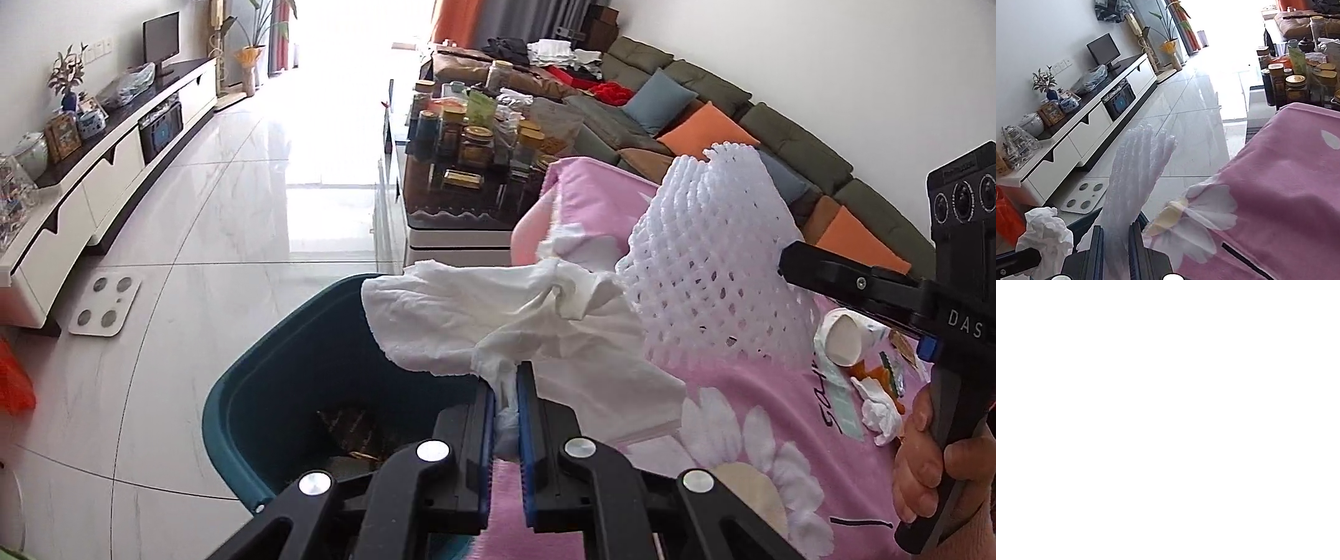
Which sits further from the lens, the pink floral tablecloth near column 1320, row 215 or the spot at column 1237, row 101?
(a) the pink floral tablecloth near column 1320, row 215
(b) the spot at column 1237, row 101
b
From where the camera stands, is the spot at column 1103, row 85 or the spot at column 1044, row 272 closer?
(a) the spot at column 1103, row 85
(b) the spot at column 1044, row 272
b
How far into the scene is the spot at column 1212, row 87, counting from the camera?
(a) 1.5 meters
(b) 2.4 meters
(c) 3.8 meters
b
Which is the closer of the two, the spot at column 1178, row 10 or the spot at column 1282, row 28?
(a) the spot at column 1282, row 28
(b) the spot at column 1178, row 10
a
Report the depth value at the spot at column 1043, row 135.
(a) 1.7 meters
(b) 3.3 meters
a
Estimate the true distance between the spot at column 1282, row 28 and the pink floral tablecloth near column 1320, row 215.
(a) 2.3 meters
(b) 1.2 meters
a
